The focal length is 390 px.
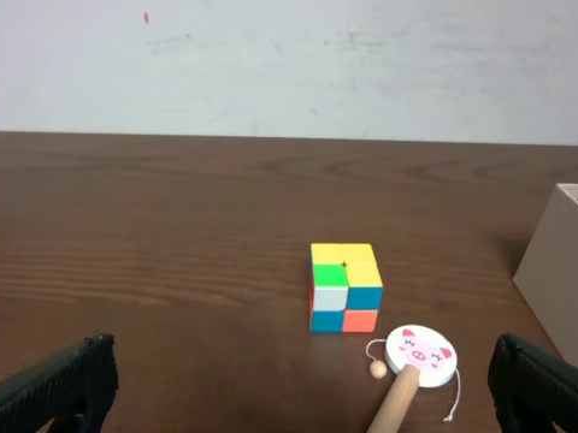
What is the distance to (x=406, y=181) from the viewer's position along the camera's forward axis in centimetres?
51.1

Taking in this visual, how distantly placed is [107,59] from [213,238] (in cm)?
34.6

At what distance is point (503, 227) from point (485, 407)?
0.231 m

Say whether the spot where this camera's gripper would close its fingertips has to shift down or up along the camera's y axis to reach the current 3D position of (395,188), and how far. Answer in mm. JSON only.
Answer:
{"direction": "up", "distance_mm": 70}

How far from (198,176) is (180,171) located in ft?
0.093

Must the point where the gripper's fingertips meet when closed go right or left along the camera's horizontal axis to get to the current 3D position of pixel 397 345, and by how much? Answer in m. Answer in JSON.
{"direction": "right", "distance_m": 0.078}

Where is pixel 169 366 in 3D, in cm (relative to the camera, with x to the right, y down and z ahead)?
(-8.5, 10.7, 28.0)

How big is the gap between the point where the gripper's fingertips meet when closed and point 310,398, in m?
0.187

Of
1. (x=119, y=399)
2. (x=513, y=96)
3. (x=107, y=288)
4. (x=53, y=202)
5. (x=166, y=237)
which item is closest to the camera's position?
(x=119, y=399)

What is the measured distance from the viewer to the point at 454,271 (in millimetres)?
366

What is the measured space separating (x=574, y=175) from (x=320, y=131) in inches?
14.39

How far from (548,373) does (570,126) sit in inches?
26.35

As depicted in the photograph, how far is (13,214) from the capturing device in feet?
1.423

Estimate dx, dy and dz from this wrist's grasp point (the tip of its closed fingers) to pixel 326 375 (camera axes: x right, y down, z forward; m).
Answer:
(0.025, 0.078, 0.179)

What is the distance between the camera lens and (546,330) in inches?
11.91

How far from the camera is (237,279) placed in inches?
13.93

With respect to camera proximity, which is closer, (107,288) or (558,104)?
(107,288)

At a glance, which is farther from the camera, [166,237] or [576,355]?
[166,237]

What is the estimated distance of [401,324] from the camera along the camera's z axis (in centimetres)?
31.3

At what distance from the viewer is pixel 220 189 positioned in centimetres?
48.4

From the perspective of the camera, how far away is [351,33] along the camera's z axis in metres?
0.531

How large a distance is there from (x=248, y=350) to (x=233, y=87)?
41.1 centimetres

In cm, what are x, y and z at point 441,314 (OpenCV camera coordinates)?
(12.7, 8.2, 32.2)

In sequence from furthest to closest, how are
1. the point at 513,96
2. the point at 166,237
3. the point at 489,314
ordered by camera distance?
1. the point at 513,96
2. the point at 166,237
3. the point at 489,314

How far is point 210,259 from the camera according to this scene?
0.376 meters

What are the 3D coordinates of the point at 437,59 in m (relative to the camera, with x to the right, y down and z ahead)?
(0.211, -0.223, 0.546)
